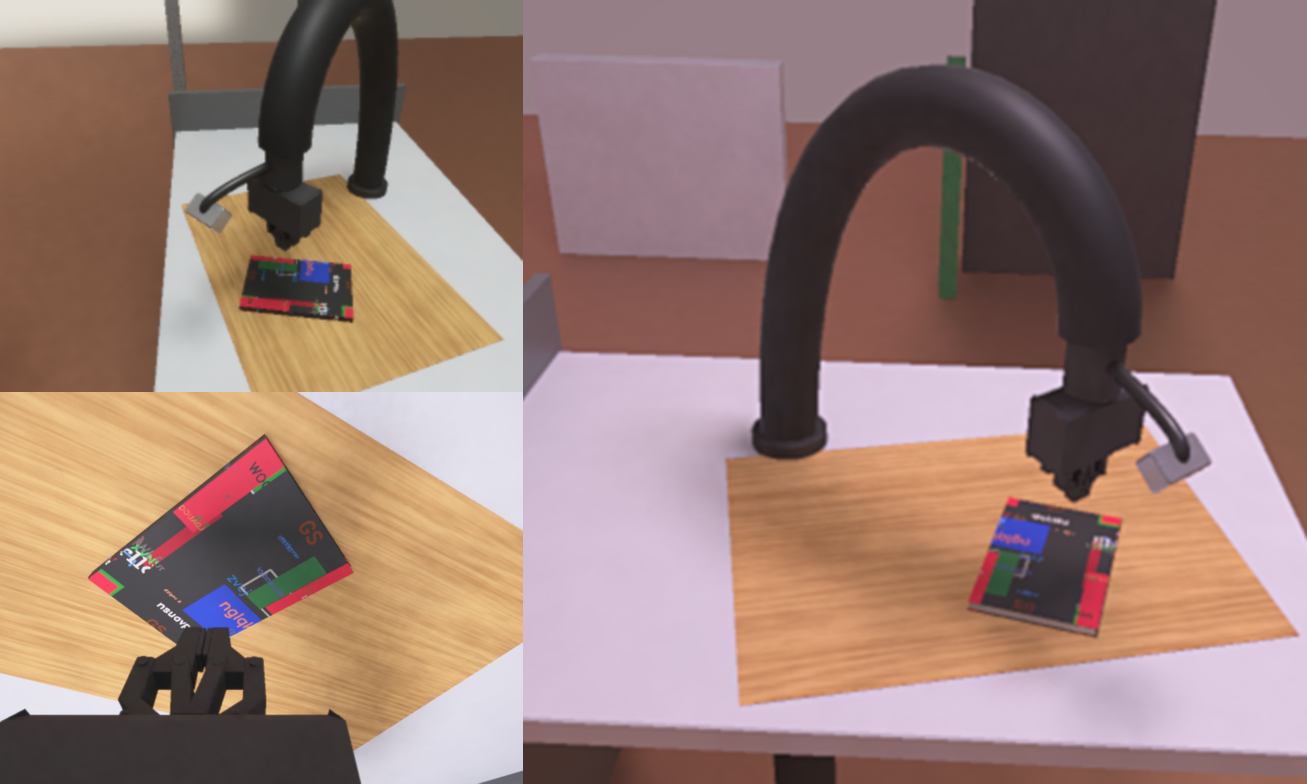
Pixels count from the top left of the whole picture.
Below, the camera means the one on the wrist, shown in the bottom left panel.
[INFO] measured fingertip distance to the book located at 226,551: 97 millimetres.
